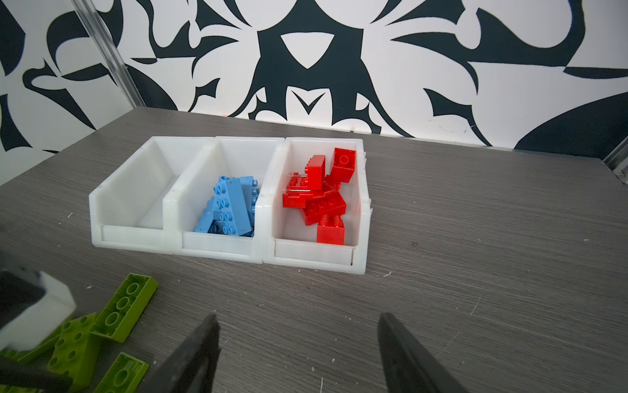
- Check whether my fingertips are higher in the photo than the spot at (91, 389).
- yes
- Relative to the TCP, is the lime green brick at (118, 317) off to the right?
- no
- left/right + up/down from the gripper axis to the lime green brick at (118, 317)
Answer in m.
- 0.196 m to the left, 0.129 m down
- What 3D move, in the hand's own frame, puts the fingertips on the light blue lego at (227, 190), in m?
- 0.092 m to the left, 0.034 m down, 0.201 m forward
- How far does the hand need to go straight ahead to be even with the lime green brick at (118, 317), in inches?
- 3.9 in
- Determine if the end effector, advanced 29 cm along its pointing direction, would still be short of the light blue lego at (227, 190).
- no
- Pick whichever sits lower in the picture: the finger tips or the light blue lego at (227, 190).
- the finger tips
